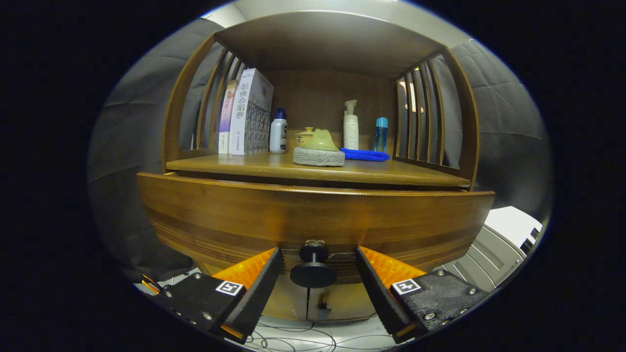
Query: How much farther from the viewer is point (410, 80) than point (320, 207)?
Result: 193 millimetres.
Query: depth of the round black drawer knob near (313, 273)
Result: 116 millimetres.
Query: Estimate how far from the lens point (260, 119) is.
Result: 379 millimetres.
